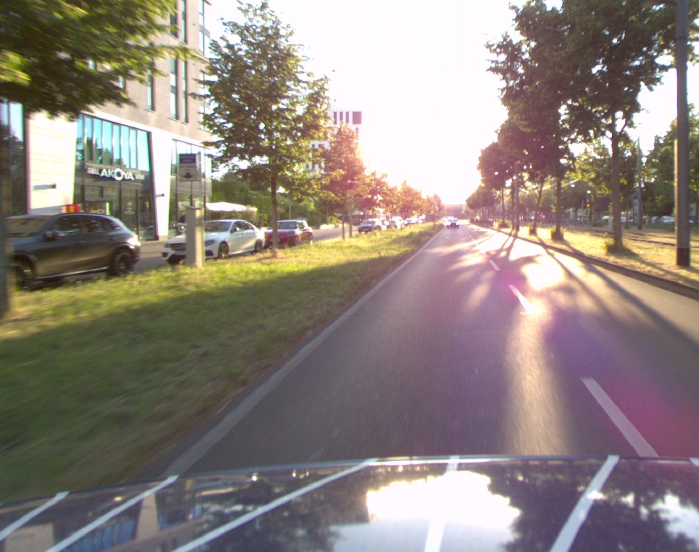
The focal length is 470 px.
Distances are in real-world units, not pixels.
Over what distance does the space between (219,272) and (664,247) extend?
54.5 ft

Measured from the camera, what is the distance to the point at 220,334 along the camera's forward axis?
6.97 m

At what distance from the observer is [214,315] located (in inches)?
327

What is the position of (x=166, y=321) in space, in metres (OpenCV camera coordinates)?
(-2.61, 0.64, 8.12)

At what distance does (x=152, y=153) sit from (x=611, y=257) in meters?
29.0

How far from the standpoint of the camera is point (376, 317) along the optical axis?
8.05 m

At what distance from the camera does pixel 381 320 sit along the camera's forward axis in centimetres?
776

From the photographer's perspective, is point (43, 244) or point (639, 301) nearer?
point (639, 301)

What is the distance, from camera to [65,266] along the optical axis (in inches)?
453

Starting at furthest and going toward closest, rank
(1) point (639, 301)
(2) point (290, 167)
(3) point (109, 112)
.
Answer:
(2) point (290, 167) → (3) point (109, 112) → (1) point (639, 301)

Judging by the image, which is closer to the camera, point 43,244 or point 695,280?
point 695,280

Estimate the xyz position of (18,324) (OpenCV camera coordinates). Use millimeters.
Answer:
(-4358, 590, 7816)

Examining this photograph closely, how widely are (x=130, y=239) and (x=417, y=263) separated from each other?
8.44 metres

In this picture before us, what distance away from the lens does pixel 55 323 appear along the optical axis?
8053mm

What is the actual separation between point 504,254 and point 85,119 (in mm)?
13924

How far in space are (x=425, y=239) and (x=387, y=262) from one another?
14391 millimetres

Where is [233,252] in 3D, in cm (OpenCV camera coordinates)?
(-378, -93, 1799)

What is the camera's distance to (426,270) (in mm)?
14184

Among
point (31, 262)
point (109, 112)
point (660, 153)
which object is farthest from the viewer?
point (660, 153)

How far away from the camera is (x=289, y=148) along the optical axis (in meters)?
16.1

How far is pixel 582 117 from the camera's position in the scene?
573 inches

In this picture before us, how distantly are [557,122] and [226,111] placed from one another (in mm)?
14611

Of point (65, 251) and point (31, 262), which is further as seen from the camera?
point (65, 251)
